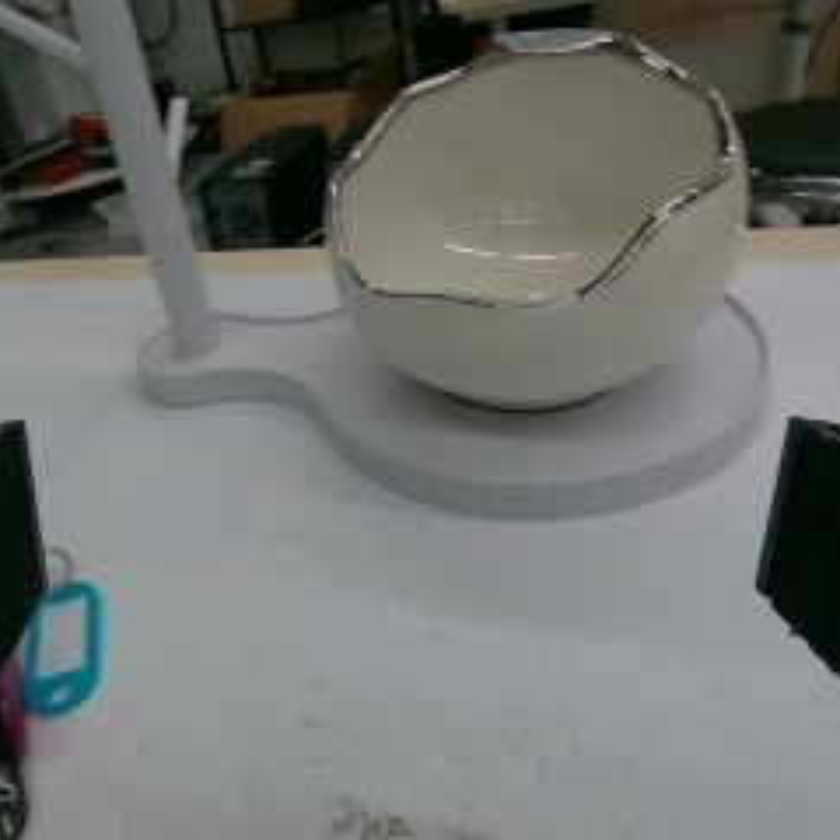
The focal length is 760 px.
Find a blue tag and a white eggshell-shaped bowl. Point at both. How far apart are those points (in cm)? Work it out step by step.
Blue tag: at (64, 645), depth ≈ 22.9 cm
White eggshell-shaped bowl: at (537, 246), depth ≈ 29.4 cm
Difference across the image ≈ 21.0 cm
Depth difference = 29.4 - 22.9 = 6.5 cm
Distance = sqrt(difference across the image^2 + depth difference^2) = sqrt(21.0^2 + 6.5^2) = 22.0 cm
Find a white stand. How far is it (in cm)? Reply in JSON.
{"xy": [558, 467], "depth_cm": 23.7}
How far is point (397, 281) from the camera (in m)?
0.28
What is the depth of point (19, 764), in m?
0.20
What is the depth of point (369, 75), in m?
2.25
